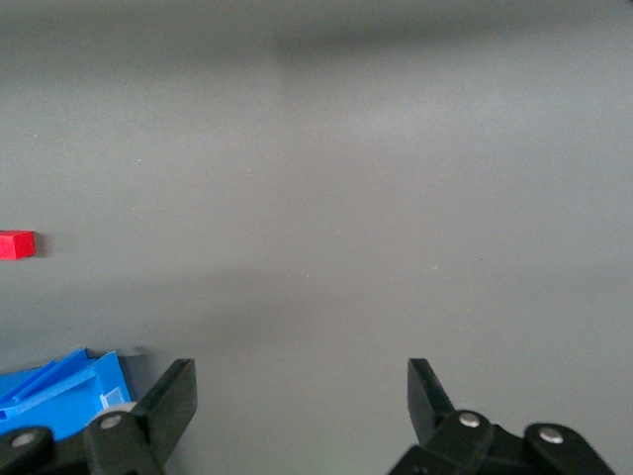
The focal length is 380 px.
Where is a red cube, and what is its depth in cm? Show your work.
Position in the image: (16, 245)
Edges: (18, 230), (18, 259)
Size in pixels = 259 − 230 = 29 px
True size ≈ 4.3 cm
Depth = focal length × true size ÷ size in pixels = 380 × 4.3 ÷ 29 = 56.3 cm
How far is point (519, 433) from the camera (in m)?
0.625
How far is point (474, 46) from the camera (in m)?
0.509
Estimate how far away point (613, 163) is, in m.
0.540
